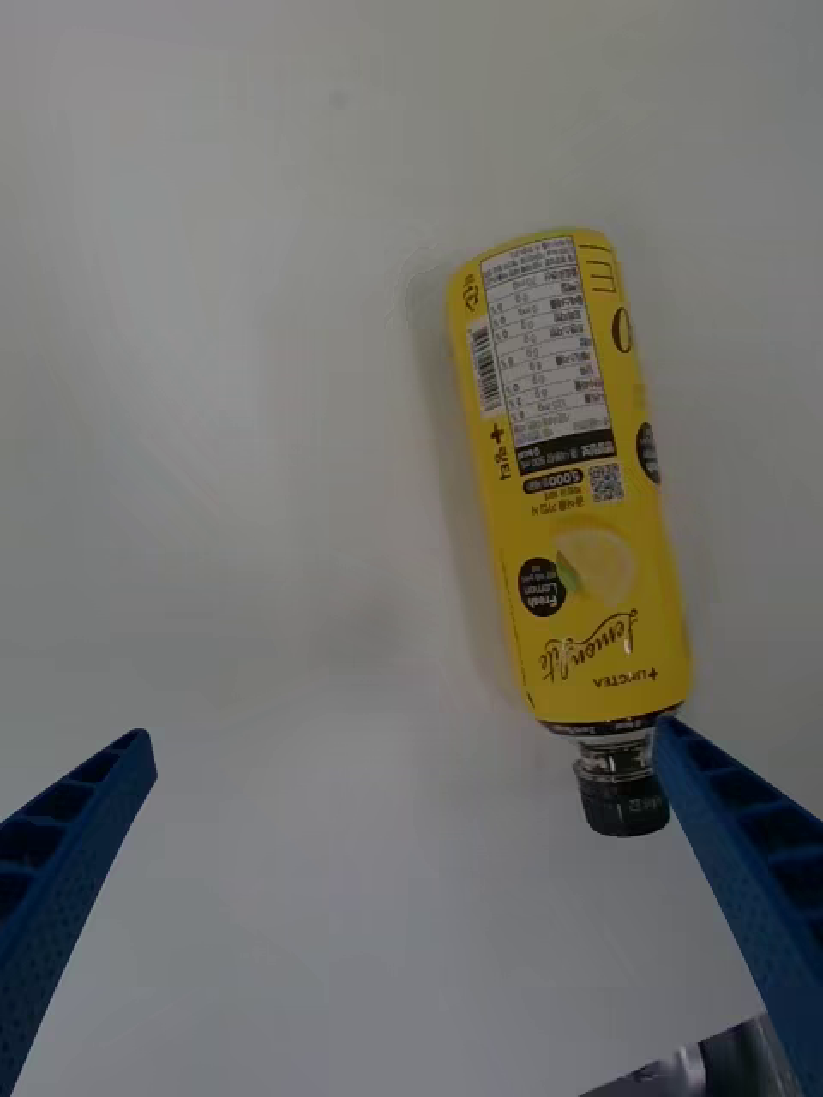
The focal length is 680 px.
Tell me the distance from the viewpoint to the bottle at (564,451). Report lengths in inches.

8.5 in

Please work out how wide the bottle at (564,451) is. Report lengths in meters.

0.056 m

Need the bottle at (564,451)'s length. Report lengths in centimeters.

20.4 cm

